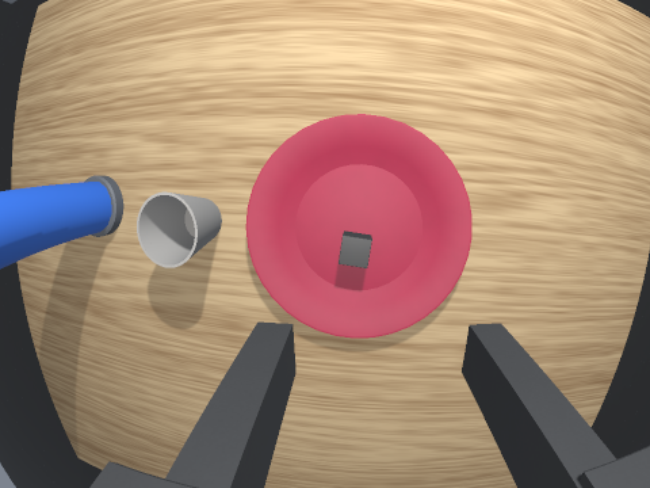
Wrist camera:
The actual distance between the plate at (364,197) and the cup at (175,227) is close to 9 inches.
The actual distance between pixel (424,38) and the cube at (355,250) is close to 11 inches.
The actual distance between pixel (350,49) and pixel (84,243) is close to 19 inches.
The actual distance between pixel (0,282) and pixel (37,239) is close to 91 inches.
